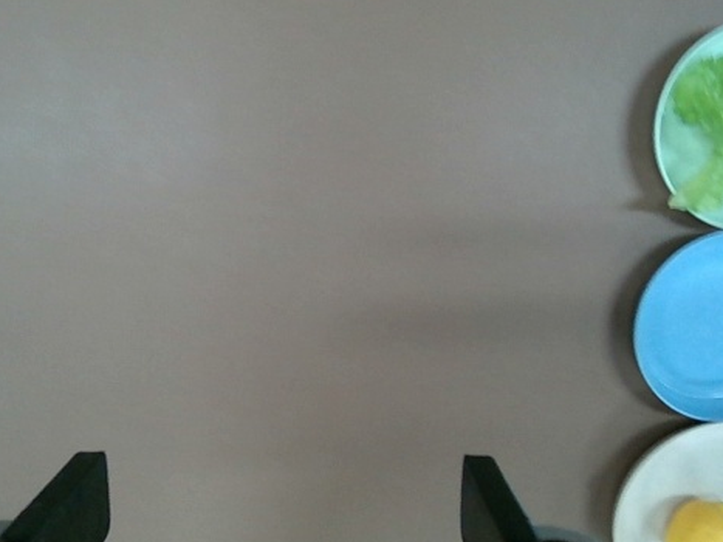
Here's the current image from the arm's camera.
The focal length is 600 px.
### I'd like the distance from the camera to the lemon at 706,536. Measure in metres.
0.635

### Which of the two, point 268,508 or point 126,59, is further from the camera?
point 268,508

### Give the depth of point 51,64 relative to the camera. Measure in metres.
0.526

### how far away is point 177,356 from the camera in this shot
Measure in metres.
0.583

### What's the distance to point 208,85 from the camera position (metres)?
0.546

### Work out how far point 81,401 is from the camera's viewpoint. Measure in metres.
0.578

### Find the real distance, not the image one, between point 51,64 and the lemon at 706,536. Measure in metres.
0.791

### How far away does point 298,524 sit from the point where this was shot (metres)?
0.628

